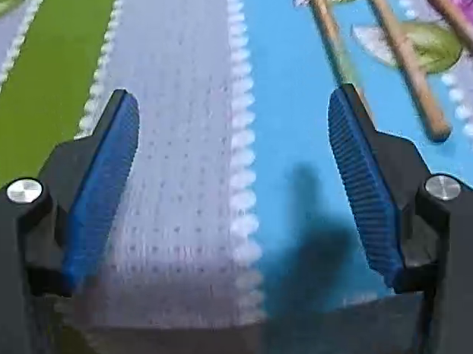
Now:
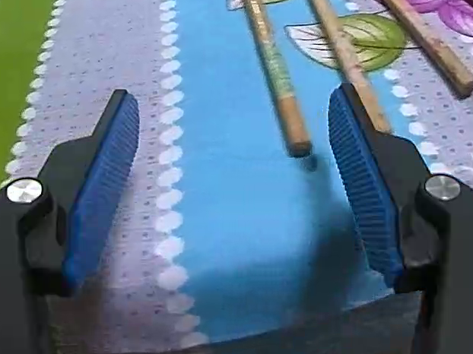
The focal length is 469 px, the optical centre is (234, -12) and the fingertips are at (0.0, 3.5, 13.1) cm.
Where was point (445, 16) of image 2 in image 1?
out of view
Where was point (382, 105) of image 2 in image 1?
[441, 106]
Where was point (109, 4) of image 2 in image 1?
out of view
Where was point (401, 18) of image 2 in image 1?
[457, 28]
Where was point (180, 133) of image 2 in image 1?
[252, 118]
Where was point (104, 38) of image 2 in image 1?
[169, 23]
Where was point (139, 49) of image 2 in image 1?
[206, 37]
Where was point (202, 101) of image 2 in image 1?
[272, 90]
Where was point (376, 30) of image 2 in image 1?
[434, 37]
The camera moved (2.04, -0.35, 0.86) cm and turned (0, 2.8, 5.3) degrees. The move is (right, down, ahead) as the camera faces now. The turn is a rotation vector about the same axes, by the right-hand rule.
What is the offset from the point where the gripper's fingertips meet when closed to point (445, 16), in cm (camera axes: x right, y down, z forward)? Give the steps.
Same point in image 1: out of view, so can't triangulate
Depth ≈ 17.9 cm
Right of the camera ≈ 8.7 cm
Down from the camera ≈ 1.2 cm
Offset = (right, down, depth) - fingertips = (8.7, 1.2, 17.9) - (0.0, 3.5, 13.1) = (8.7, -2.3, 4.8) cm
Would closing now pinch that exact spot? no
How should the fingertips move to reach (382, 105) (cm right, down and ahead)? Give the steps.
Same point in image 1: (441, 106)
Lens distortion: too large to triangulate
Depth ≈ 14.6 cm
Right of the camera ≈ 4.9 cm
Down from the camera ≈ 3.9 cm
Offset = (right, down, depth) - fingertips = (4.9, 3.9, 14.6) - (0.0, 3.5, 13.1) = (4.9, 0.4, 1.5) cm
Would closing now pinch that exact spot? maybe
